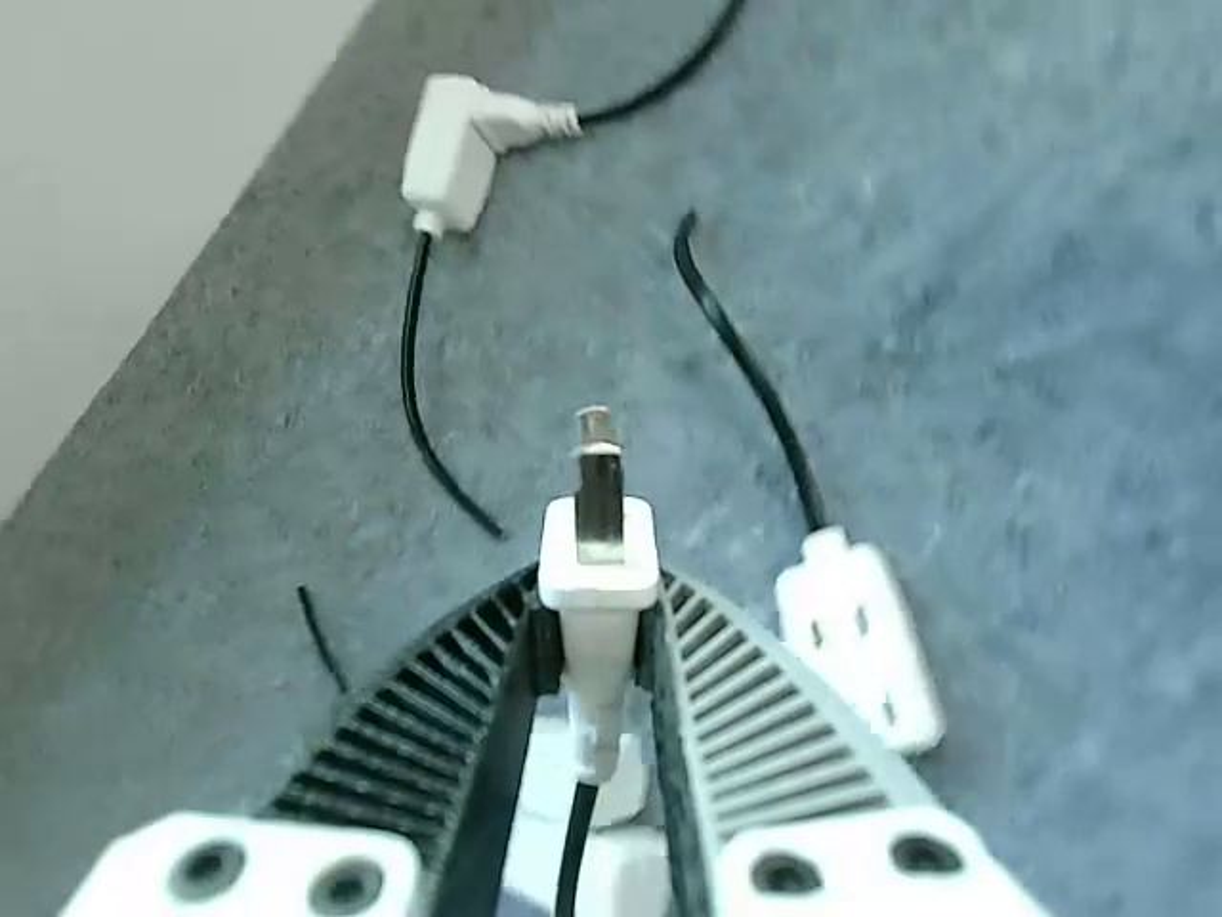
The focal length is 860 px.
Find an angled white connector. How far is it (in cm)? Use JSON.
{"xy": [468, 123], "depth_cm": 32.1}
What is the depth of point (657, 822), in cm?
24.5
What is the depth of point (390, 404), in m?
0.335
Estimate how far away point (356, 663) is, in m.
0.315
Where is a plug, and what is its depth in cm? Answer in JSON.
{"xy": [600, 574], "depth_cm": 11.9}
